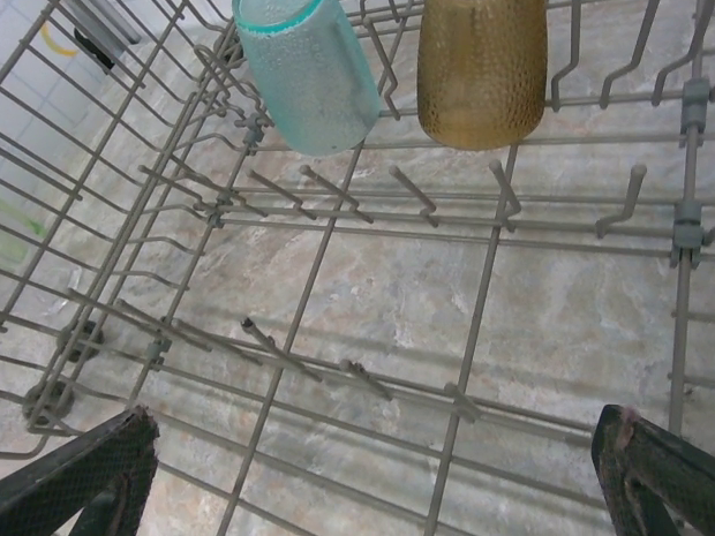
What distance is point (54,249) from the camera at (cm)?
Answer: 50 centimeters
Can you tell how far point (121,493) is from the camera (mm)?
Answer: 85 millimeters
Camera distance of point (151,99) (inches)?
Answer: 22 inches
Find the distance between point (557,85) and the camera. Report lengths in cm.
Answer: 31 centimeters
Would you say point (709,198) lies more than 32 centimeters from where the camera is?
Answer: No
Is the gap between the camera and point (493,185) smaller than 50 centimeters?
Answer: Yes
